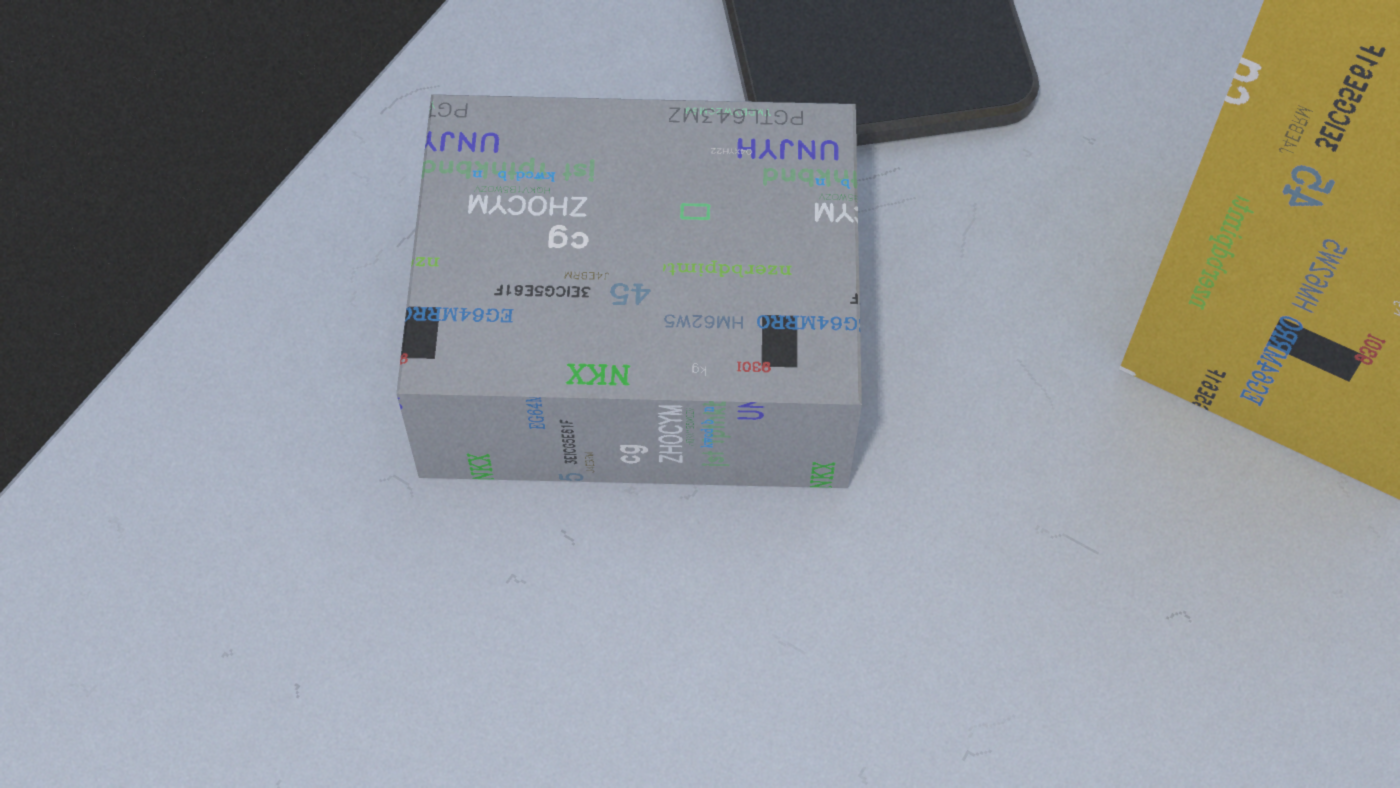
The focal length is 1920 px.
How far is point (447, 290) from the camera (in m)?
0.433
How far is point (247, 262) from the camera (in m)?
0.487
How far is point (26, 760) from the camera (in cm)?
42.3
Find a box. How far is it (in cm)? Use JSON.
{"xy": [635, 292], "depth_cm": 43.4}
